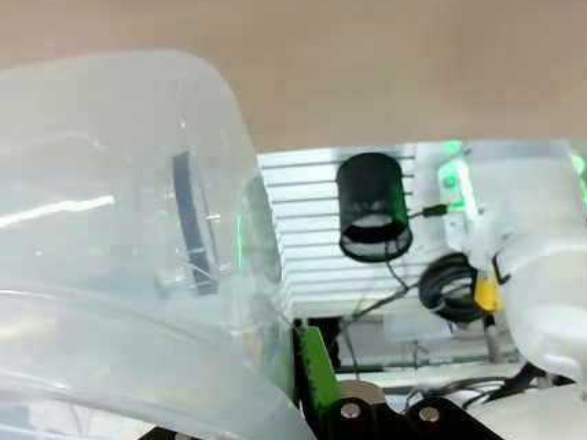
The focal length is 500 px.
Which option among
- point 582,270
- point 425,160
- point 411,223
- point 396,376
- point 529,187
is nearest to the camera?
point 582,270

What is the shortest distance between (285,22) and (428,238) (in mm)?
454

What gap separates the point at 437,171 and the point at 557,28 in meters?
0.29

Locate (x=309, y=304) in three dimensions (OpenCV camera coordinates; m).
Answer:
(0.027, 0.137, 0.804)

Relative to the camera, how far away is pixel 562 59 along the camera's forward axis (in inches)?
11.75

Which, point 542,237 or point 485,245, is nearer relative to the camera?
point 542,237

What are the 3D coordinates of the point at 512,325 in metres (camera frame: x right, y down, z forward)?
(0.199, 0.094, 0.417)

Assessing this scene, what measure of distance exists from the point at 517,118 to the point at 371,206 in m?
0.21

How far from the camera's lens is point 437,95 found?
1.082ft

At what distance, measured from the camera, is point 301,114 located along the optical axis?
13.62 inches

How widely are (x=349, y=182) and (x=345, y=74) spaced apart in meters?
0.24

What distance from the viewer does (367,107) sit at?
0.34m

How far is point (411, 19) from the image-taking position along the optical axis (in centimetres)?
28.7

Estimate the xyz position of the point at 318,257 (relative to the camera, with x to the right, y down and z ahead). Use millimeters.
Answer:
(35, 54, 711)

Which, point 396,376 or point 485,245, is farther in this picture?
point 396,376

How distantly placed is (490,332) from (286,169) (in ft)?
1.64

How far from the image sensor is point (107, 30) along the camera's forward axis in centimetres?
29.1

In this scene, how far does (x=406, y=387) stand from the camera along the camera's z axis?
0.79 m

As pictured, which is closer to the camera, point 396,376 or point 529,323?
point 529,323

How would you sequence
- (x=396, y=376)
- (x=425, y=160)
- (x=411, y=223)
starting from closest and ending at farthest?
(x=425, y=160)
(x=411, y=223)
(x=396, y=376)

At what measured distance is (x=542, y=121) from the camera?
1.120ft

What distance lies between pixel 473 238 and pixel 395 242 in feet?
0.28

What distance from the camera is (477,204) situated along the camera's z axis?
0.49 meters
